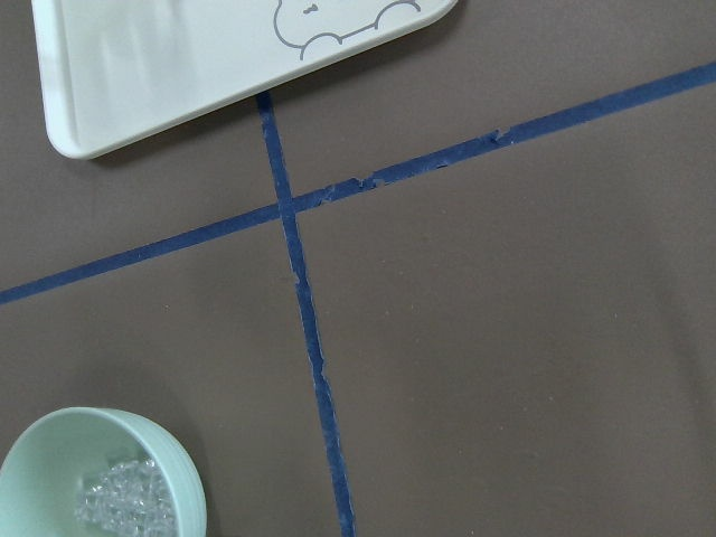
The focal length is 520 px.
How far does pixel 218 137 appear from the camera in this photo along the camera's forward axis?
344 millimetres

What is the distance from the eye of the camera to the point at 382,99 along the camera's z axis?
30.9 cm

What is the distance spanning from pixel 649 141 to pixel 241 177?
23.6 centimetres

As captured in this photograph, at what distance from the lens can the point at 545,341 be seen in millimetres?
271

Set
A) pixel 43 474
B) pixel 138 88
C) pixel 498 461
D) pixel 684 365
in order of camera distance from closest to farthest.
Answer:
pixel 684 365 < pixel 498 461 < pixel 43 474 < pixel 138 88

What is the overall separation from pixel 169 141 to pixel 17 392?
0.722ft

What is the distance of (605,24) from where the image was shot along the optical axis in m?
0.273

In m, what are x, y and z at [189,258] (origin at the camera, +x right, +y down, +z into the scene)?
(-0.113, -0.005, 0.344)

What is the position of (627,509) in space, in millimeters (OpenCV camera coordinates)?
(131, 119, 253)

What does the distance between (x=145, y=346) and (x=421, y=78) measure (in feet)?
0.815

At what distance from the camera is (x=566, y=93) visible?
27.7 cm

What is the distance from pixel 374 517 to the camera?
292mm

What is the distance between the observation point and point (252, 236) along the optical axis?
0.331 m

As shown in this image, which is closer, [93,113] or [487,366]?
[487,366]

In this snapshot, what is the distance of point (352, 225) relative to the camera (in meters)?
0.310

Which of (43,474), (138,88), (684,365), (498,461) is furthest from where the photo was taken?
(138,88)

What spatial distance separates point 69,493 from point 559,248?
0.341 meters

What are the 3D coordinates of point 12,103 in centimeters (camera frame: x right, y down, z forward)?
(-27.5, -13.0, 40.9)

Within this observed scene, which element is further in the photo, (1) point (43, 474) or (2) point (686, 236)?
(1) point (43, 474)

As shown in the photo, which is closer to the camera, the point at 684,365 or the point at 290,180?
the point at 684,365

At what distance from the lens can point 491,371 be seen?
27.8 centimetres

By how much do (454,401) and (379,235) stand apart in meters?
0.102

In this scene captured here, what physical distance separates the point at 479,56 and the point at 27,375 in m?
0.382
